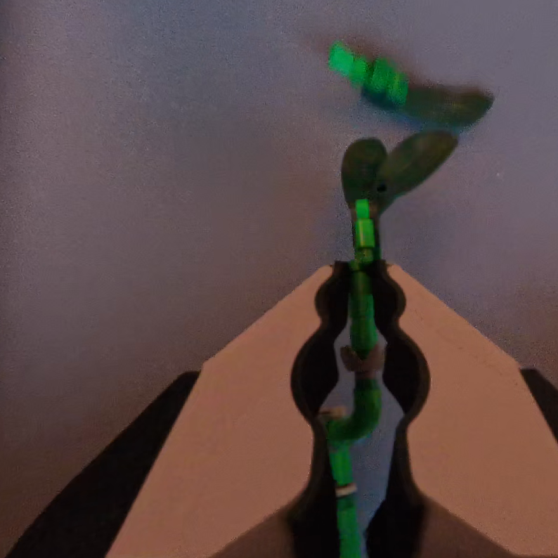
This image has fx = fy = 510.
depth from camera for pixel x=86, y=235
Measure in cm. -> 18.2 cm
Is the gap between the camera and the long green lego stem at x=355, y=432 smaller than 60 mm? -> no
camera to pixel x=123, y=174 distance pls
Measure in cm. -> 18.9 cm
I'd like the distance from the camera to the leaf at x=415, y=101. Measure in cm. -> 19.6 cm
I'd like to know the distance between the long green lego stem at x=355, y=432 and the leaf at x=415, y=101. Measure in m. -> 0.129 m
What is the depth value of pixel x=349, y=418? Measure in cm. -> 14.1 cm
